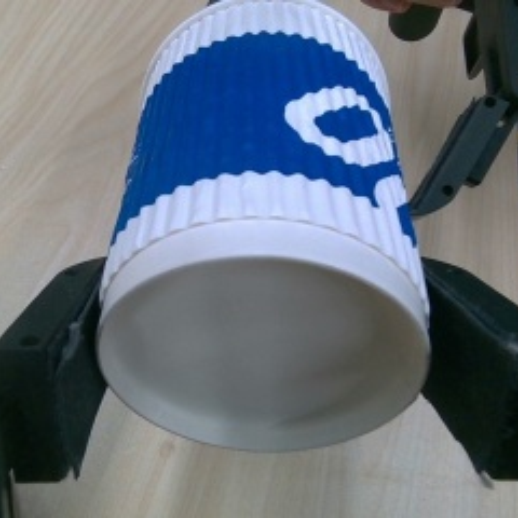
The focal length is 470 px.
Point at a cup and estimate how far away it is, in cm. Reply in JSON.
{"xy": [266, 342], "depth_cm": 7.7}
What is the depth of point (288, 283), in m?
0.07
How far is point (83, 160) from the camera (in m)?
0.25
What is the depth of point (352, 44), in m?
0.10
